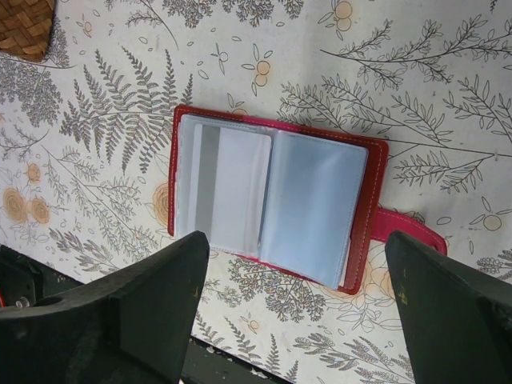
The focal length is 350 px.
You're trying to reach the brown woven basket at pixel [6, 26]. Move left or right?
Confirmed: left.
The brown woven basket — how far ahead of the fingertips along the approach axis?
Around 19.5 cm to go.
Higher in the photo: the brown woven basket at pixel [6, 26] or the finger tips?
The brown woven basket at pixel [6, 26] is higher in the photo.
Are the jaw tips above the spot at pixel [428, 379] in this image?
Yes.
